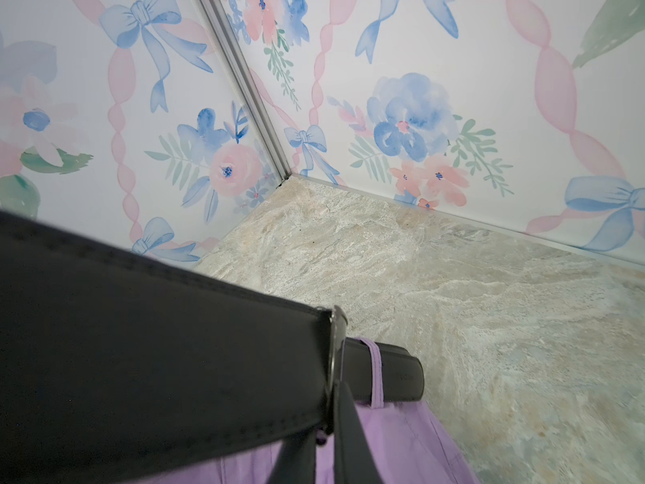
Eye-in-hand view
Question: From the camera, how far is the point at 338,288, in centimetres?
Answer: About 43.1 centimetres from the camera.

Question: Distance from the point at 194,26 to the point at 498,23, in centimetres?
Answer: ~54.3 centimetres

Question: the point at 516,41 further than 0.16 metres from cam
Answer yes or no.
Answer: yes

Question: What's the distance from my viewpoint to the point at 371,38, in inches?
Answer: It's roughly 15.8 inches from the lens.

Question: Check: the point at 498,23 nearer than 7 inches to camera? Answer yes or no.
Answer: no

